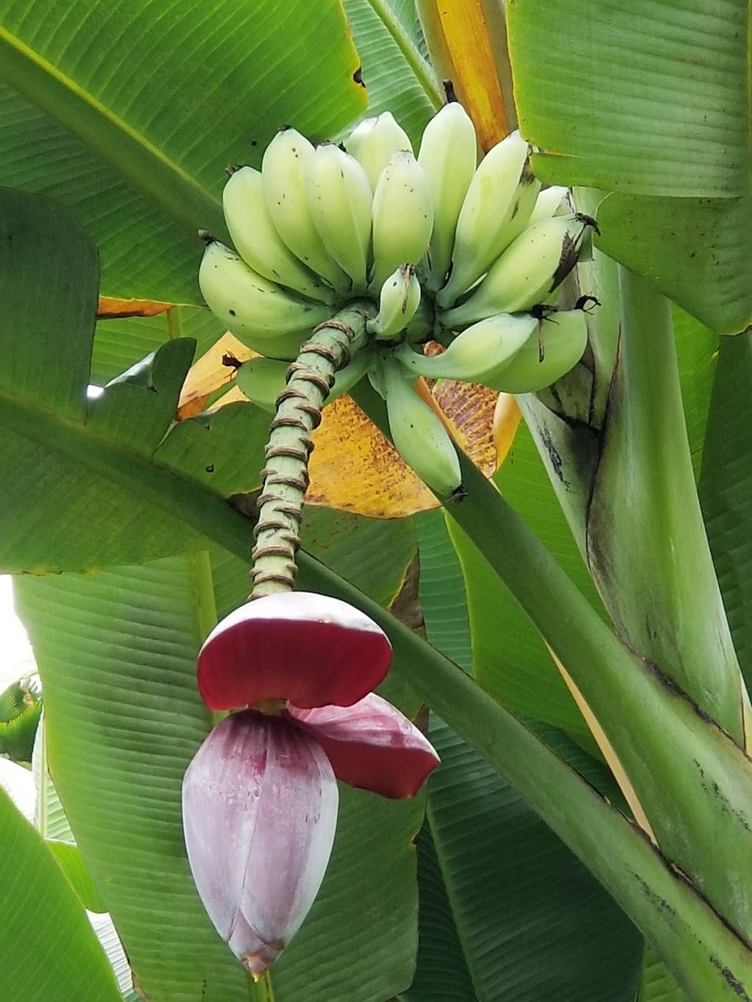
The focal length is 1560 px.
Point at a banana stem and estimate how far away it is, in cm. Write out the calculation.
Location: (298, 446)
Edge pixels: (255, 596), (350, 304)
Span in the image = sqrt((350 - 255)^2 + (596 - 304)^2) = 307 px
True span: about 16.6 cm
Distance = focal length * true span / span in the image = 1560 * 16.6 / 307 = 84.4 cm
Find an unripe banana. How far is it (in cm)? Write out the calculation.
Location: (446, 180)
Edge pixels: (438, 288), (452, 101)
Span in the image = sqrt((452 - 438)^2 + (288 - 101)^2) = 188 px
True span: about 13.6 cm
Distance = focal length * true span / span in the image = 1560 * 13.6 / 188 = 112.9 cm
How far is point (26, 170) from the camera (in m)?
1.29
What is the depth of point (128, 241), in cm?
134.2
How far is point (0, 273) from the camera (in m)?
1.23
